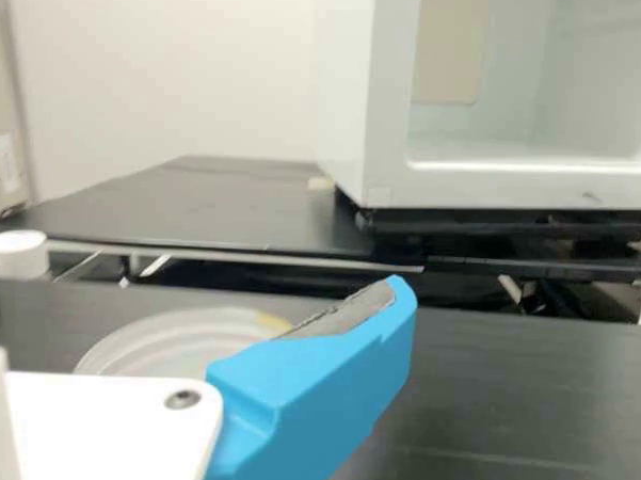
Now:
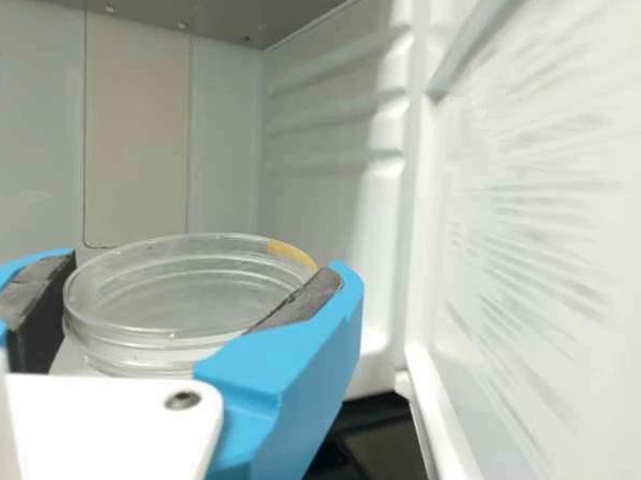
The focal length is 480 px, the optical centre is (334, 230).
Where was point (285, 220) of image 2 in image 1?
[579, 75]
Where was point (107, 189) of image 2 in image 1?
[431, 48]
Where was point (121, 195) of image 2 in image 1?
[439, 54]
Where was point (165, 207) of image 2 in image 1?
[470, 65]
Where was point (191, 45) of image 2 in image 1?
out of view
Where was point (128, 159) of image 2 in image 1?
[448, 22]
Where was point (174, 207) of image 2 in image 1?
[476, 65]
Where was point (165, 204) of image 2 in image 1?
[470, 62]
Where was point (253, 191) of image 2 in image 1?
[543, 51]
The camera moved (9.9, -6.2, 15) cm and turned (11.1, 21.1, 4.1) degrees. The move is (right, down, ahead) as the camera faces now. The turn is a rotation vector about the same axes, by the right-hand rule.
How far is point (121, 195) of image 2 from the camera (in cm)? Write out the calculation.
Same point in image 1: (439, 54)
Lens distortion: small
Corrected for the turn = (439, 54) rotated by (-11.1, -21.1, -4.1) degrees = (250, 155)
Disparity in x = 250 − 121 = 129 px
Pixels from centre = 250 − 334 = -84 px
Depth = (focal length × move right − pixels from centre × move ahead) / disparity = (480 × 9.9 − (-84) × 15) / 129 = (4752 − (-1260)) / 129 = 6012 / 129 = 46.6 cm
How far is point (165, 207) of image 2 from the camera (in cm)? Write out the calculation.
Same point in image 1: (470, 65)
Lens distortion: small
Corrected for the turn = (470, 65) rotated by (-11.1, -21.1, -4.1) degrees = (279, 165)
Disparity in x = 279 − 165 = 114 px
Pixels from centre = 279 − 334 = -55 px
Depth = (focal length × move right − pixels from centre × move ahead) / disparity = (480 × 9.9 − (-55) × 15) / 114 = (4752 − (-825)) / 114 = 5577 / 114 = 48.9 cm
